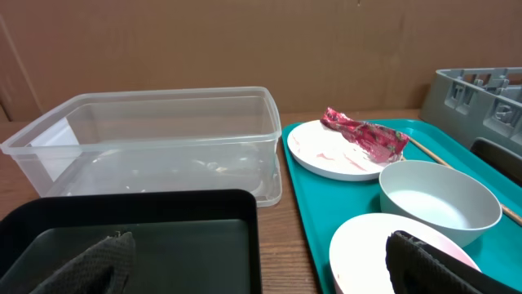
(1) Measure the gap from the fingertips to the small red shiny wrapper located at (383, 141). Tell me briefly.
Solution: 36.5 cm, roughly.
(2) how far ahead of the gripper tips is the teal tray located at (334, 200) along its axis
Tell me briefly.
Solution: 21.9 cm ahead.
(3) How much farther forward along the gripper's pointing direction is the black tray located at (192, 228) than the fingertips? Tell me briefly.
Solution: Still 17.2 cm.
(4) Check whether the teal tray located at (334, 200) lies right of the TCP. Reply YES or NO.
Solution: YES
(5) left or right to line up w/ the black tray located at (192, 228)? Tell me briefly.
Solution: For the black tray located at (192, 228), it's left.
